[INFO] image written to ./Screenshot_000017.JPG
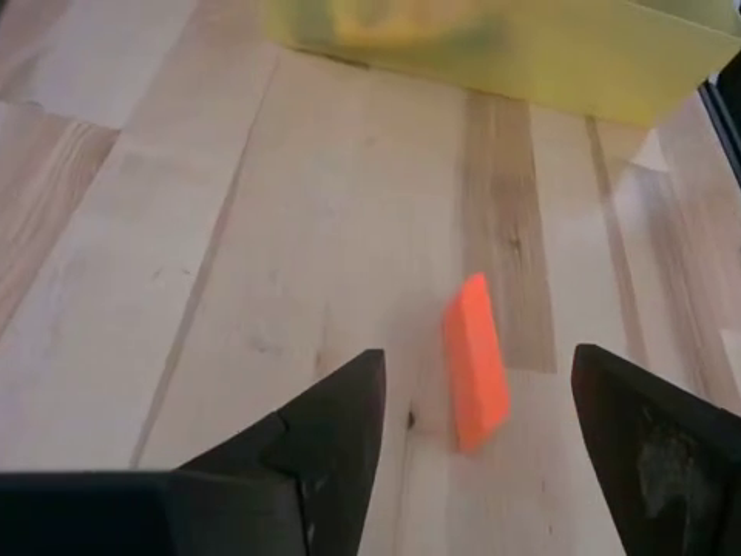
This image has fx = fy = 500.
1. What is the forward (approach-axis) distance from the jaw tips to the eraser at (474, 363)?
approx. 5.6 cm
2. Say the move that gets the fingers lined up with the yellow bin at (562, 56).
right: 5.2 cm, up: 7.8 cm
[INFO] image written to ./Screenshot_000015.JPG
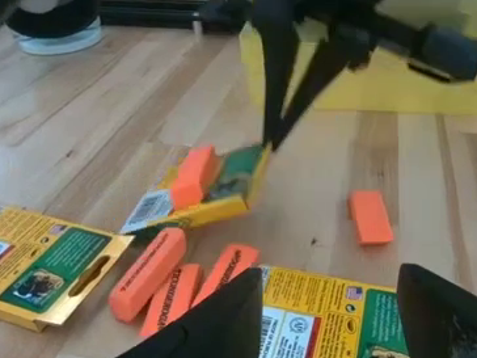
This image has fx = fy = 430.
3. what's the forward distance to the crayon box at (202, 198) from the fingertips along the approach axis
approx. 16.0 cm
